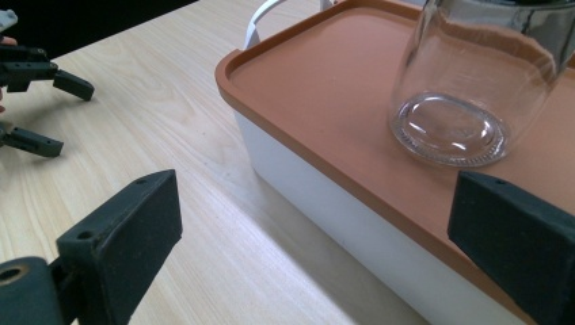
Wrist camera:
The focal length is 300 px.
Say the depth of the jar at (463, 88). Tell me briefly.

Roughly 13.1 cm from the viewpoint.

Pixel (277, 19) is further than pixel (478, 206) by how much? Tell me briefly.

Something like 39.2 cm.

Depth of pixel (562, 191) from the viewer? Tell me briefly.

Around 13.6 cm.

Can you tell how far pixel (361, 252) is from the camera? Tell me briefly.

I'd estimate 19.4 cm.

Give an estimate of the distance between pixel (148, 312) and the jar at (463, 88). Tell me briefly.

approx 23.0 cm

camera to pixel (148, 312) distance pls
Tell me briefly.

Close to 19.9 cm.

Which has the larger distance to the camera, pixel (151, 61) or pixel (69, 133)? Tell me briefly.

My answer is pixel (151, 61).

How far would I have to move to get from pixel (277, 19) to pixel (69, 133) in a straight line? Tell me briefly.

Around 33.6 cm.

